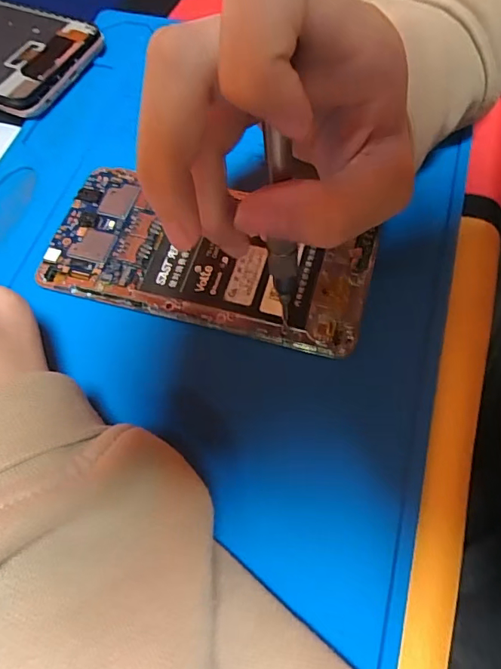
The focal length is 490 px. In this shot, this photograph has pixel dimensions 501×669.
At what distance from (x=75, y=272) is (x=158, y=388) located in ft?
0.211

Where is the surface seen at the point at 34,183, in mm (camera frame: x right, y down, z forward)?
(-109, -76, 246)

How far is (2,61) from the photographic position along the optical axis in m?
0.269

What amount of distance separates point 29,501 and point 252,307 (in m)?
0.114

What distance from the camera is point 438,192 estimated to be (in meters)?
0.225

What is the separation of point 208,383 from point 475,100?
0.169m

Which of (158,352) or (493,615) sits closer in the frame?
(158,352)

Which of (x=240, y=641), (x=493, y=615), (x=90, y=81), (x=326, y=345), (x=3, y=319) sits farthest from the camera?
(x=493, y=615)

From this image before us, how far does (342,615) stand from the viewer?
15.8 centimetres

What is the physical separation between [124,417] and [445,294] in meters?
0.144

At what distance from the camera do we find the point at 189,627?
122 millimetres

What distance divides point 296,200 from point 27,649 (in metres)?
0.129

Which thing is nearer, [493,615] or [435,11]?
[435,11]

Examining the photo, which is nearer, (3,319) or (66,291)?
(3,319)

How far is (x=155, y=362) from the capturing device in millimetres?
200

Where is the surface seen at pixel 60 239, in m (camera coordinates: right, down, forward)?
(-0.085, -0.042, 0.218)

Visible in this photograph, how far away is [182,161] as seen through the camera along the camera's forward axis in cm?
11.7

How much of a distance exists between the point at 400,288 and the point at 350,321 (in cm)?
2.8

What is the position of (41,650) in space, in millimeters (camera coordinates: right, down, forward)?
(-48, 72, 111)

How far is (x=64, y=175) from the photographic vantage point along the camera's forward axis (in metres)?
0.249

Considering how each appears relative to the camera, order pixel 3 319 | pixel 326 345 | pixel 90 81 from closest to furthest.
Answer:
1. pixel 3 319
2. pixel 326 345
3. pixel 90 81

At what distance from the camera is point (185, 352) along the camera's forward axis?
0.201 m

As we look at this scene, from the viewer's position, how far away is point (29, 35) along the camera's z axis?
279mm
